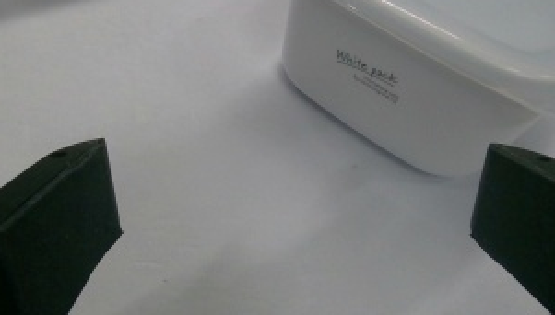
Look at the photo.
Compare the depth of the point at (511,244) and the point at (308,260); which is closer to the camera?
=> point at (511,244)
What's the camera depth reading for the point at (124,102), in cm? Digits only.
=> 17.2
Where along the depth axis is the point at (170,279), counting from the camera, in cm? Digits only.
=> 13.0
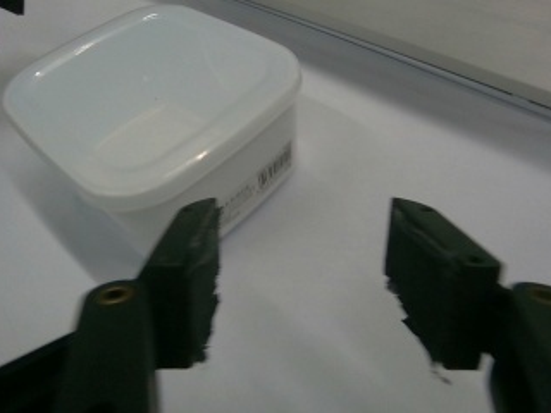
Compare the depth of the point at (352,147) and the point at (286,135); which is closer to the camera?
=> point at (286,135)
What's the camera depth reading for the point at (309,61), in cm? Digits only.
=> 28.0
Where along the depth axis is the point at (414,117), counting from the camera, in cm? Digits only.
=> 23.5
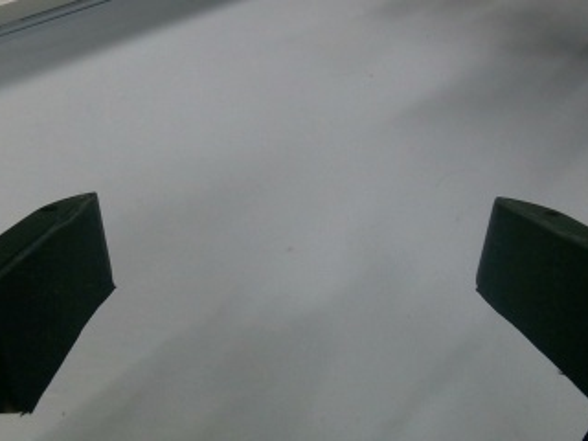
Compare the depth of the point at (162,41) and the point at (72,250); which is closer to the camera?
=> point at (72,250)
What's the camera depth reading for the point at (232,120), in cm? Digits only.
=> 18.6
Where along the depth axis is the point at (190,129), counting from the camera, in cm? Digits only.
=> 18.0
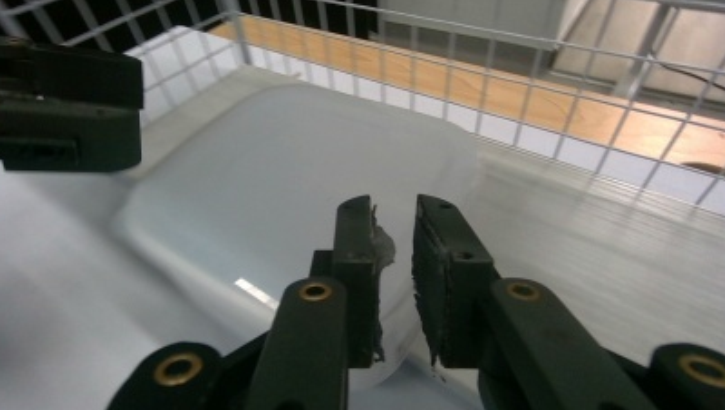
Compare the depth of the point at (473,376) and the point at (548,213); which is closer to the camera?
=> point at (473,376)
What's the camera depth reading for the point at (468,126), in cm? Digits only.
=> 29.7
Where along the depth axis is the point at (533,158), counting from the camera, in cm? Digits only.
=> 25.0
